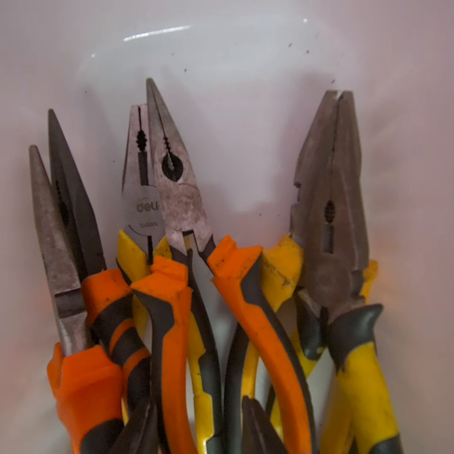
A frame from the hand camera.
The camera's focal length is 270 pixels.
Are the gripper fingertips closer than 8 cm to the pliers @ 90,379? Yes
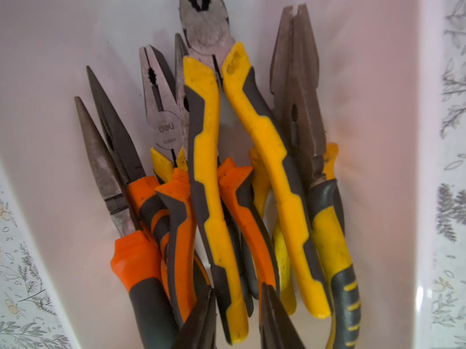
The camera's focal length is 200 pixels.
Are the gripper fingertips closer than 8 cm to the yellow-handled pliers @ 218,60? No
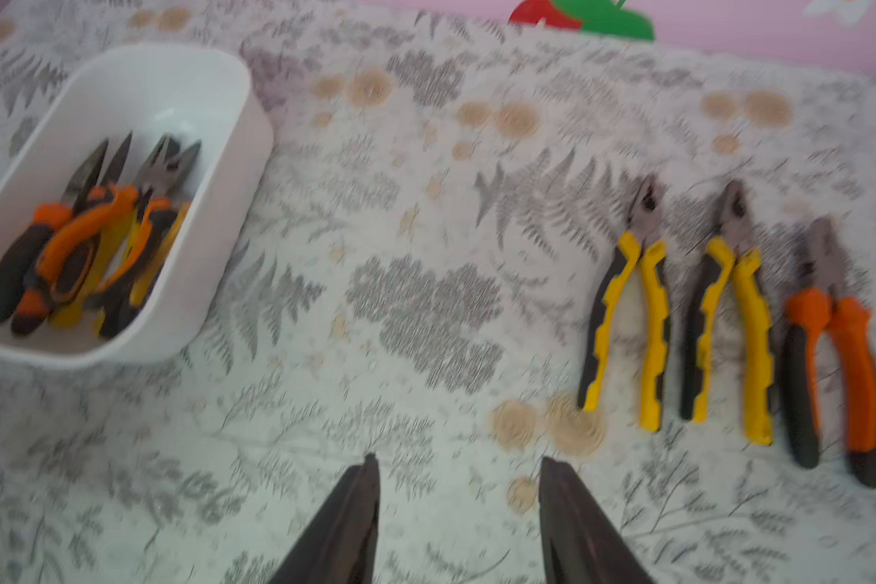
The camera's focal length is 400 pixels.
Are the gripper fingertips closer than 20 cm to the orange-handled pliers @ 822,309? No
